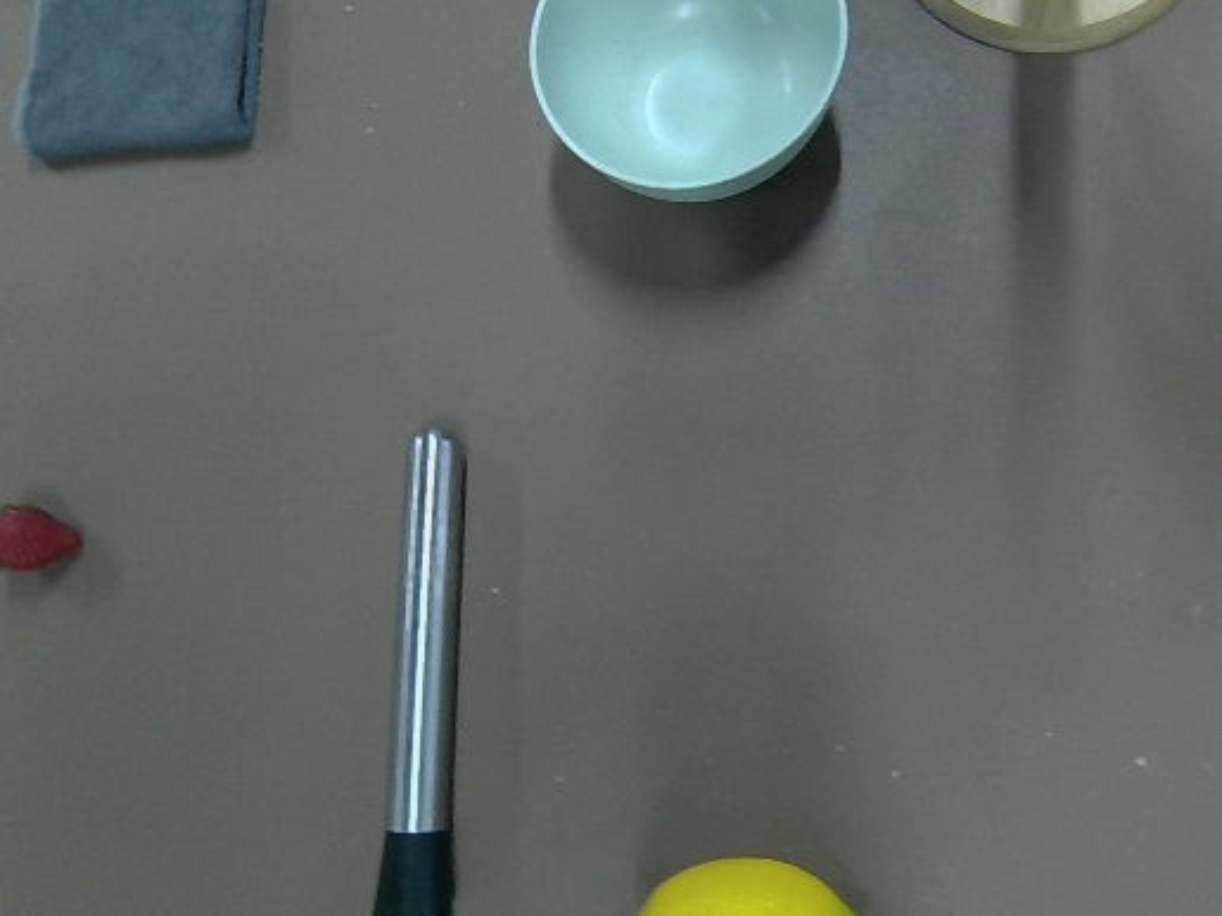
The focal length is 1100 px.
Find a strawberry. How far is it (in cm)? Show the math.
Pixel: (27, 537)
Edge pixels: (34, 506), (34, 570)
Apparent size = 570 - 506 = 64 px
Actual size ≈ 2.9 cm
Depth = focal length · actual size / apparent size = 1100 · 2.9 / 64 = 49.8 cm
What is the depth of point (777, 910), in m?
0.399
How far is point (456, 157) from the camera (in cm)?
52.4
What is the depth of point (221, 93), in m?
0.533
